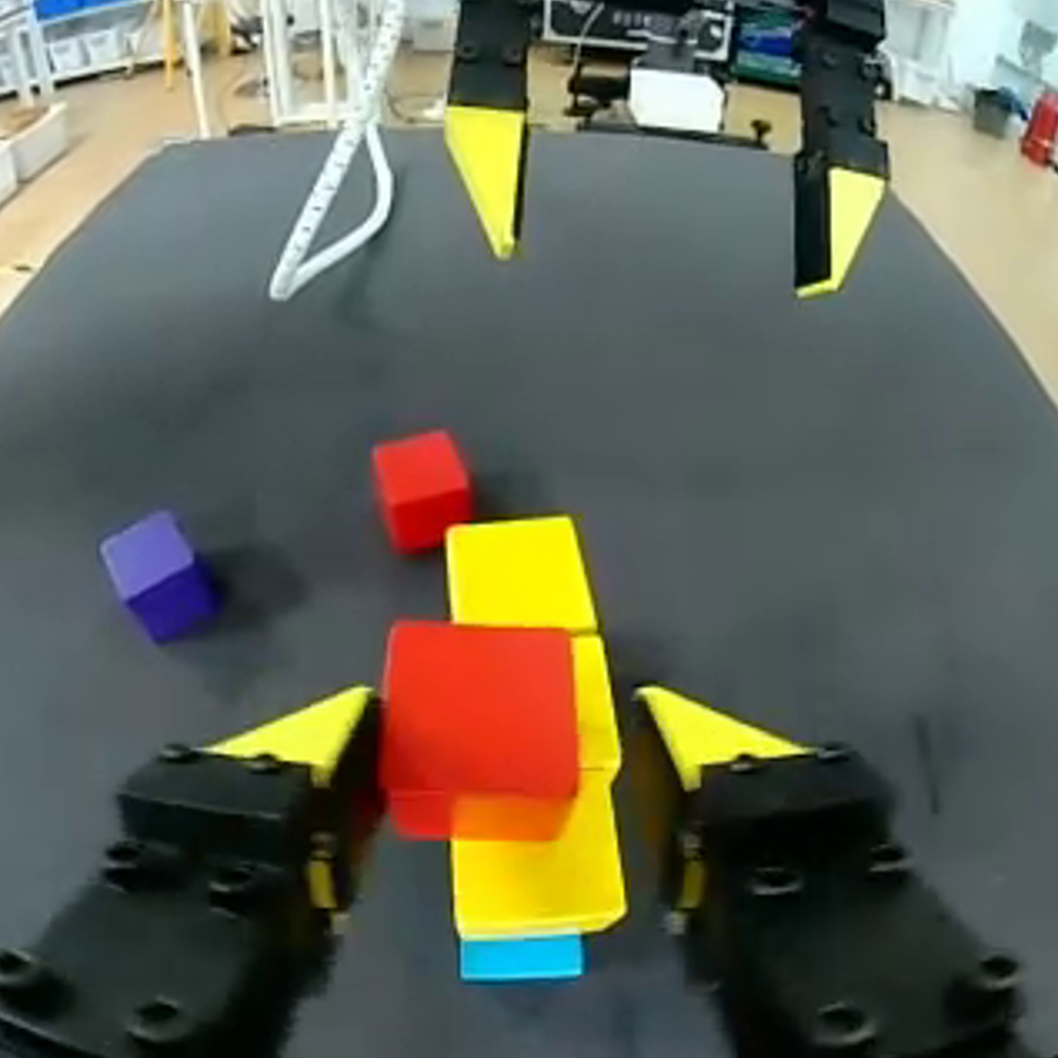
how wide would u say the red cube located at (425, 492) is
Best guess: 3 centimeters.

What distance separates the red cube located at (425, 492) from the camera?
It's 25 centimeters away.

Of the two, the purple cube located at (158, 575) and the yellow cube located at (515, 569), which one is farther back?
The purple cube, by depth.

